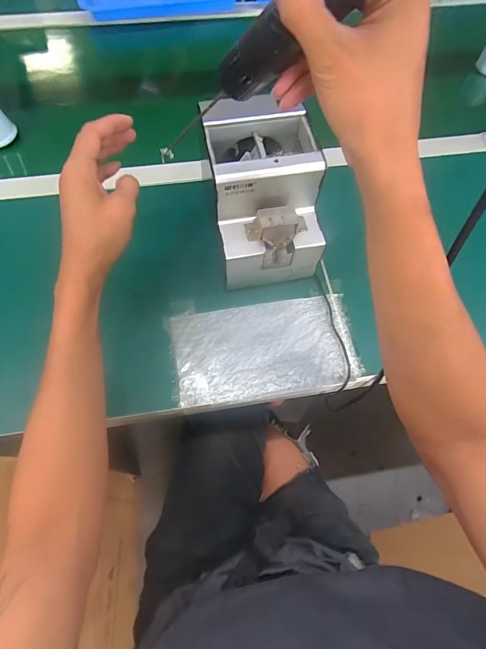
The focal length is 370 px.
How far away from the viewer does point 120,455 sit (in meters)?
1.022

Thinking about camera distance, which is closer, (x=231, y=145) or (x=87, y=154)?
(x=87, y=154)

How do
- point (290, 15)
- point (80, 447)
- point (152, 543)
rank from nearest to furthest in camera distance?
point (290, 15)
point (80, 447)
point (152, 543)

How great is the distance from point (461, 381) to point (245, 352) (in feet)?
0.797

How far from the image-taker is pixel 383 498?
1.049 meters

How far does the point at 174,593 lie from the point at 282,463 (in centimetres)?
22.0

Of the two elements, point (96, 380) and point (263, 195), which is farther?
point (263, 195)

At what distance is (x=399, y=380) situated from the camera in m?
0.317

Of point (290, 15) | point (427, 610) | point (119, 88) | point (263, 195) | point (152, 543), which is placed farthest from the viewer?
point (119, 88)

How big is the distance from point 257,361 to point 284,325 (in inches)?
2.40

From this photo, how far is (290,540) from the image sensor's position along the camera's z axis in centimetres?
49.3

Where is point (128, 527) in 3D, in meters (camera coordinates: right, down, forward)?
(-0.273, 0.480, 0.877)

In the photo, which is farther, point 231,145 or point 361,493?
point 361,493

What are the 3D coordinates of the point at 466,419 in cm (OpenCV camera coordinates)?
(17.4, 7.4, 28.8)

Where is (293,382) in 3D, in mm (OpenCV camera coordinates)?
(60, 69, 443)

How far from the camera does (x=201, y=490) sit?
0.512 meters

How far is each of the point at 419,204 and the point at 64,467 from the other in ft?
1.134

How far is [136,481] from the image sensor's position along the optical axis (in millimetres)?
1043

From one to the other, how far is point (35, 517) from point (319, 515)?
1.286 feet

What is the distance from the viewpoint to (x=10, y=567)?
0.282 meters

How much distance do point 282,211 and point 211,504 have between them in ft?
1.294

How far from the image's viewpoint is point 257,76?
27.1 cm

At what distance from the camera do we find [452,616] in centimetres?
26.0
